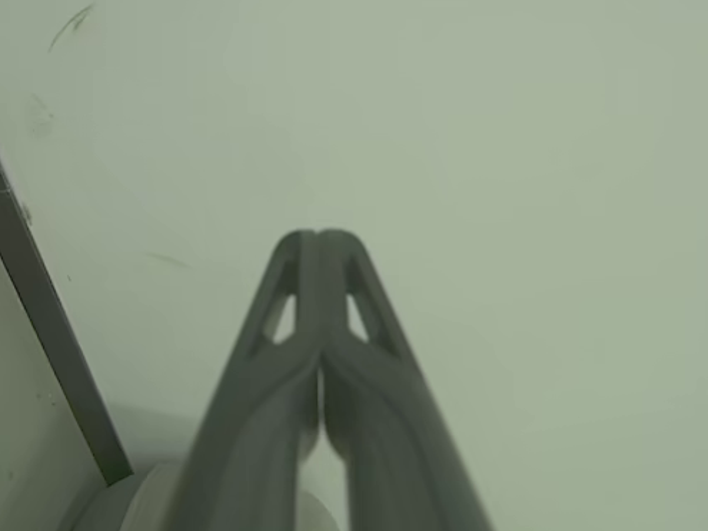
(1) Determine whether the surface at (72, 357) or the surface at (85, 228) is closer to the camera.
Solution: The surface at (85, 228)
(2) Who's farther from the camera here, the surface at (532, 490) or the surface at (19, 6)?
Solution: The surface at (532, 490)
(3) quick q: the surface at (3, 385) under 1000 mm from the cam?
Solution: Yes
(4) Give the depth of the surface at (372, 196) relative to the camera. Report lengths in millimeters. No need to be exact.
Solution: 645 mm
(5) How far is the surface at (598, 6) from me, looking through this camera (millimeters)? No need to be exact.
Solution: 501 mm
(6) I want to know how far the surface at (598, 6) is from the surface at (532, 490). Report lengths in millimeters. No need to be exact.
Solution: 588 mm
